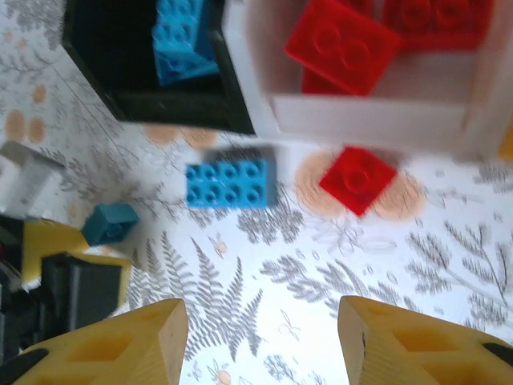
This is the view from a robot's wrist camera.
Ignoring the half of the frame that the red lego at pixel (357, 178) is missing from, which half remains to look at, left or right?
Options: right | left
right
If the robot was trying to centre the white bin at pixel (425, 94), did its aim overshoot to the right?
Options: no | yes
no
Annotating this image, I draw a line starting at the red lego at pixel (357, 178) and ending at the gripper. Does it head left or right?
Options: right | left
left
